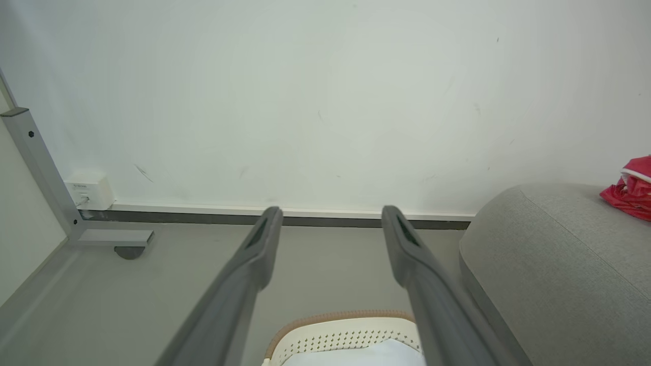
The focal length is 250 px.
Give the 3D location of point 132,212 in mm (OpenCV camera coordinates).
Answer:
(-577, 53, 726)

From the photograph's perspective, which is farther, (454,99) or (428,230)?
(428,230)

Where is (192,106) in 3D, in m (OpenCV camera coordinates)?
(-0.325, -0.215, 0.599)

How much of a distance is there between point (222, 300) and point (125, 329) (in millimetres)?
642

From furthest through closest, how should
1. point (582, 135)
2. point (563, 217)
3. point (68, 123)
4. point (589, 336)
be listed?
point (582, 135) → point (68, 123) → point (563, 217) → point (589, 336)

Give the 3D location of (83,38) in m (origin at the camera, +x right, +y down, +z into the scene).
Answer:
(-0.517, -0.333, 0.494)

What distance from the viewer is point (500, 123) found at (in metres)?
0.711

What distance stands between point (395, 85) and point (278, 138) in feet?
1.087

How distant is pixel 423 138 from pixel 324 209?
37.1cm

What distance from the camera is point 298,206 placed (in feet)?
2.626

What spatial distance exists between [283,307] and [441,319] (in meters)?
0.601

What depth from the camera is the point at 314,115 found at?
642 mm

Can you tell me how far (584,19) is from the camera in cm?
56.9

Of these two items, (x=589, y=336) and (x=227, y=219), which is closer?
(x=589, y=336)

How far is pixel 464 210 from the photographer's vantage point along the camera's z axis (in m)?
0.893

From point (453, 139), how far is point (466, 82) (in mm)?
158

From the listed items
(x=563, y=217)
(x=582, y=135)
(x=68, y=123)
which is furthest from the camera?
(x=582, y=135)

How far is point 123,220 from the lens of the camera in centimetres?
73.4

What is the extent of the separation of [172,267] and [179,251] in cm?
5.6

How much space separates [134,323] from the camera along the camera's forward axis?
520 millimetres

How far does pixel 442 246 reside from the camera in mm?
842

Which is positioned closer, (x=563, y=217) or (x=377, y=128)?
(x=563, y=217)

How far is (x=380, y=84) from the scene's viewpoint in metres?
0.617
